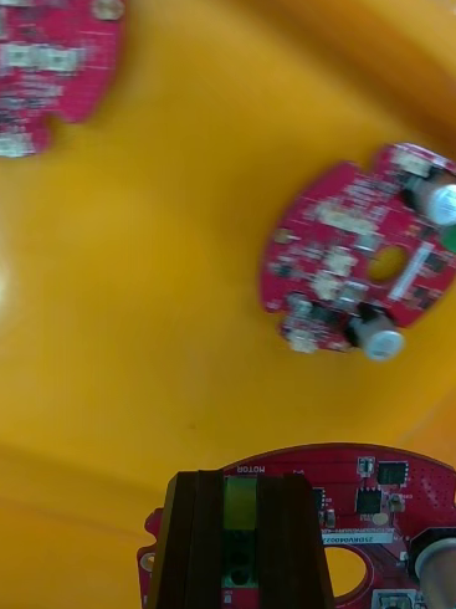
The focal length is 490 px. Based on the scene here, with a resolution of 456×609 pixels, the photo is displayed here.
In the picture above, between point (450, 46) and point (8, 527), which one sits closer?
point (450, 46)

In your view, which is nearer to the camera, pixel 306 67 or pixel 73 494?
pixel 306 67

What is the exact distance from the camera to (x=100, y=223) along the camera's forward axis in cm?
17.9

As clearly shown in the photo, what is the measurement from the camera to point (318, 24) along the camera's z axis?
14.5 centimetres

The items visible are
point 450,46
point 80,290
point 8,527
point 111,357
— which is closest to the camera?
point 450,46

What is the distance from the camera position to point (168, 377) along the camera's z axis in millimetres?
225

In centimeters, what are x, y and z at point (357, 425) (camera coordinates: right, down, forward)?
(6.7, 6.2, 25.6)

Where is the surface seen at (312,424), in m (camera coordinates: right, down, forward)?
(0.043, 0.060, 0.252)

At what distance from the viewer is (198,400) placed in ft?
0.772

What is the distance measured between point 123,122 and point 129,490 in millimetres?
194

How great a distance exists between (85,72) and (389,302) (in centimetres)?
14.5

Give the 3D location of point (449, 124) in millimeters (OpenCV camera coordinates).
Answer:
(79, -64, 165)

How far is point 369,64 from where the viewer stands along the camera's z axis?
15.3 cm

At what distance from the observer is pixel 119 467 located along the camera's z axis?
0.258m

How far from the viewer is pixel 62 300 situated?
0.196 m

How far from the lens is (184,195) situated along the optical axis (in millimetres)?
175

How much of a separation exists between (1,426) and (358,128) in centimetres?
20.3

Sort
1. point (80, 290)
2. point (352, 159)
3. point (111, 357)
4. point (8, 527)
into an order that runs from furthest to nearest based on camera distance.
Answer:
point (8, 527) > point (111, 357) > point (80, 290) > point (352, 159)

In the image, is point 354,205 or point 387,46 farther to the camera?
point 354,205

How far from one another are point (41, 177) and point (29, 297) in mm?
52

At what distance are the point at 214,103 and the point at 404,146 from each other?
0.216ft

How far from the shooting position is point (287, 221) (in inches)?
6.59

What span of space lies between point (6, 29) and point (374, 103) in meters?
0.116
